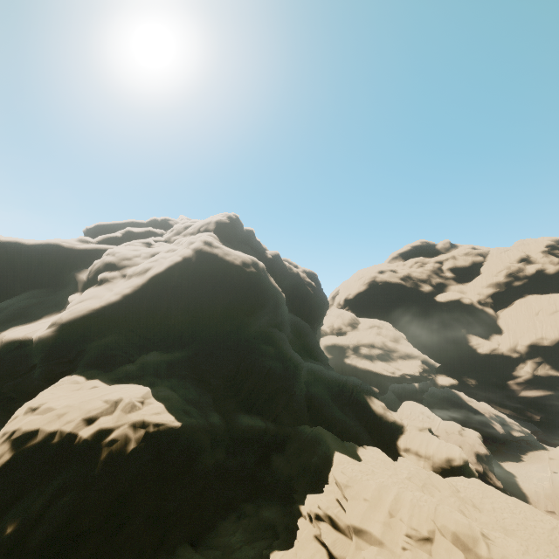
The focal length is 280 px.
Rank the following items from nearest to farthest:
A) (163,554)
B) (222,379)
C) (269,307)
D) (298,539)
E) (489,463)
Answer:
1. (298,539)
2. (163,554)
3. (222,379)
4. (269,307)
5. (489,463)

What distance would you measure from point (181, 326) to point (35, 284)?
1984 cm

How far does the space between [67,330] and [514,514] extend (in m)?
34.9

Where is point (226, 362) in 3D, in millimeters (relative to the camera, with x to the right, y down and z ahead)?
(-5099, 7964, 26969)

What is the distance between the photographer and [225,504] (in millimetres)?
17312

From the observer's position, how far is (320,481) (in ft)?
56.1

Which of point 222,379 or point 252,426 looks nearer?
point 252,426

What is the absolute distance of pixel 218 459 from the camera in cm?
1773

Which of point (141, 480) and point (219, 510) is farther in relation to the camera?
point (219, 510)

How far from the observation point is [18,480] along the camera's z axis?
40.9 ft

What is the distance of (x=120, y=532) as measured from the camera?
12695mm

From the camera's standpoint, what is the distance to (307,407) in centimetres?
3072

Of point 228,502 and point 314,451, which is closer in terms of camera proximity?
point 228,502

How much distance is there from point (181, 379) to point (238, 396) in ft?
18.1

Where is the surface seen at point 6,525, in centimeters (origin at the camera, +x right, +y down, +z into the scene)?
(-1090, 982, 1116)

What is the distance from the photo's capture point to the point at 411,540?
1173 centimetres

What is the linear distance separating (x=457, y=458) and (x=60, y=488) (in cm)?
3342

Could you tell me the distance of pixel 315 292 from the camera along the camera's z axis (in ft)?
192

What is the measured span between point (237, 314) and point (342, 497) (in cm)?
1843

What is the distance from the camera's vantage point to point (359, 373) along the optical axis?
2913 inches

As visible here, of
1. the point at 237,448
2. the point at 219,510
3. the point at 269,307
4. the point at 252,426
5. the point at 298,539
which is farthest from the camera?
the point at 269,307

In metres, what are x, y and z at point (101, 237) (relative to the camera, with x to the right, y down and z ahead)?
(-25.30, -6.03, 39.78)

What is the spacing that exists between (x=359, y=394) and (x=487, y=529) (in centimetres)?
2455
